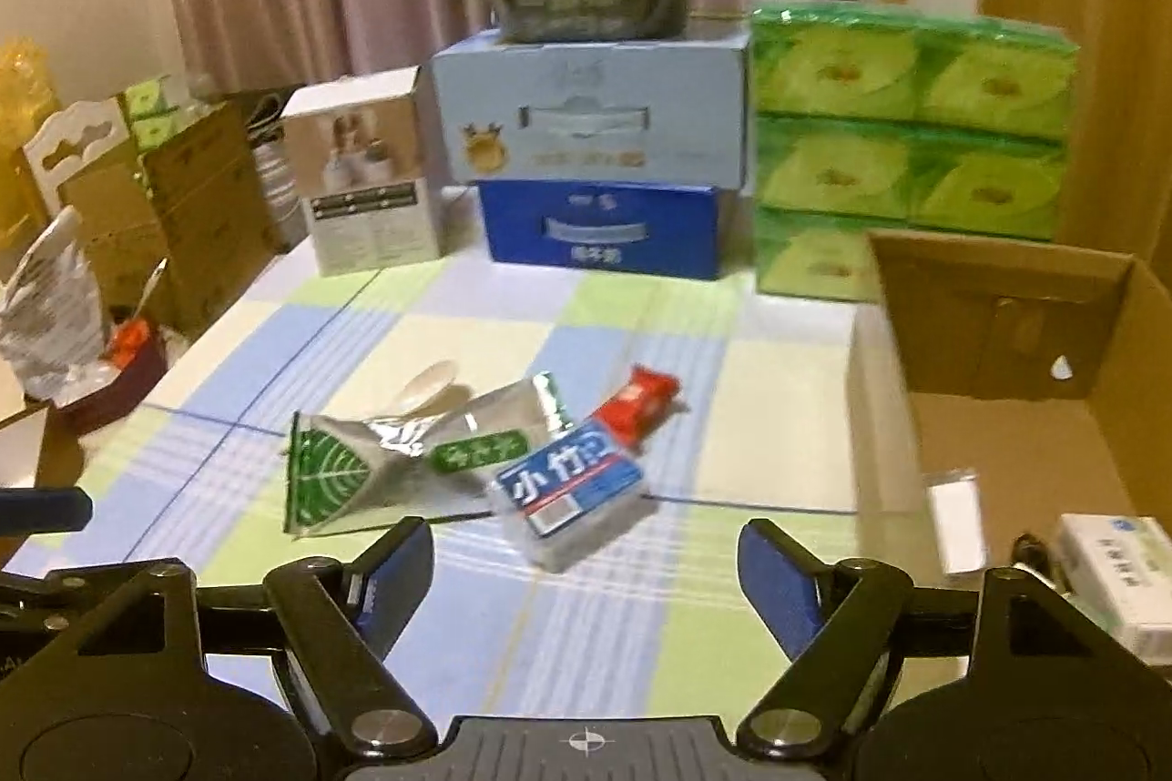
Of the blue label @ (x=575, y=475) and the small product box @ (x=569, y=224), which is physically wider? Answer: the small product box
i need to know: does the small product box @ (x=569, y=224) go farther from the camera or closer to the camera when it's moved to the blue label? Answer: closer
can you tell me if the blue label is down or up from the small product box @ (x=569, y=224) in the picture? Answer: down
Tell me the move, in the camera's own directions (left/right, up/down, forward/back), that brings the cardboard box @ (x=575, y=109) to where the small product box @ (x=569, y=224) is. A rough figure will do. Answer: 0 inches left, 3 inches down, 3 inches forward
